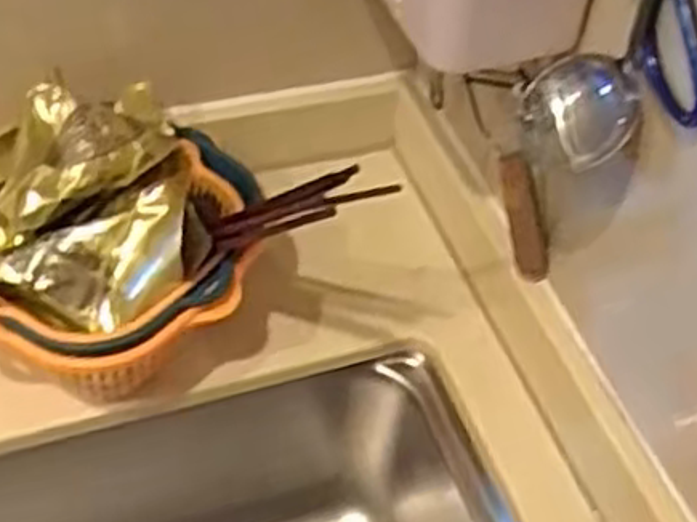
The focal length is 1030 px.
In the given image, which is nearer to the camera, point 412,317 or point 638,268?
point 638,268

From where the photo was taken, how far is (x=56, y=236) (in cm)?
63.4

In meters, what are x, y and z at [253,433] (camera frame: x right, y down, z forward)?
(-0.071, 0.129, 0.803)

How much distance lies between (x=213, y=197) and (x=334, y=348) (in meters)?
0.13

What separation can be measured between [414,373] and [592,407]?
13.9 cm

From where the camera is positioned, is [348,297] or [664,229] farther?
[348,297]

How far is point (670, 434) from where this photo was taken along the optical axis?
0.59m

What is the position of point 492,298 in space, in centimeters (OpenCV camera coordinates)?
(10.1, 2.5, 72.2)

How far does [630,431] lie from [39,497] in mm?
419

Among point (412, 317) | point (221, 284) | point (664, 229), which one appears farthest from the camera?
point (412, 317)

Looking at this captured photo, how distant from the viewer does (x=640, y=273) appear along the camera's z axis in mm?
582

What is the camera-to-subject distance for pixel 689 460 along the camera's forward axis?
1.905 feet

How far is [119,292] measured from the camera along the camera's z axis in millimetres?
645

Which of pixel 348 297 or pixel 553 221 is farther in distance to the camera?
pixel 348 297

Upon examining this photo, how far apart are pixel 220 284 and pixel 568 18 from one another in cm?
25.8

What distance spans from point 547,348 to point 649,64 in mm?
242

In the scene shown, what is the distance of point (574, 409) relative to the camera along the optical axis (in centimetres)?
66.6

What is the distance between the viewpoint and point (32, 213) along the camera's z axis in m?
0.62

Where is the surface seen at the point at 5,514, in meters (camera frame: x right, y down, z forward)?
(-0.240, 0.176, 0.756)

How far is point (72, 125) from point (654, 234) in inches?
14.03

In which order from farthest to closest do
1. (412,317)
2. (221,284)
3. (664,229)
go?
(412,317)
(221,284)
(664,229)

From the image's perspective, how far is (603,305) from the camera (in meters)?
0.63

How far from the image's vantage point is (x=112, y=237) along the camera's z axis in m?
0.64
